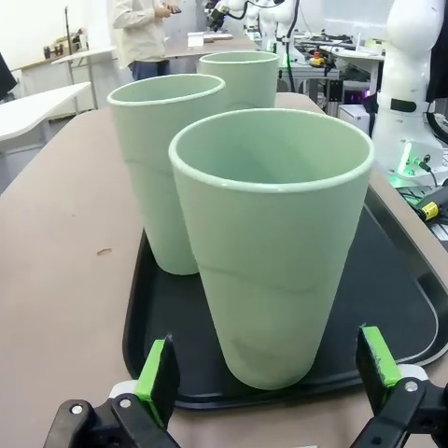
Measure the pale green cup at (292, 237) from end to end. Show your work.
Real span ≈ 13.4 cm
Edges: (260, 110), (319, 343)
Span in the image = sqrt((319 - 260)^2 + (343 - 110)^2) = 240 px
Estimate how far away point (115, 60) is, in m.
3.07
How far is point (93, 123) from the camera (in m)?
0.65
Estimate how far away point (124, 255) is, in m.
0.32
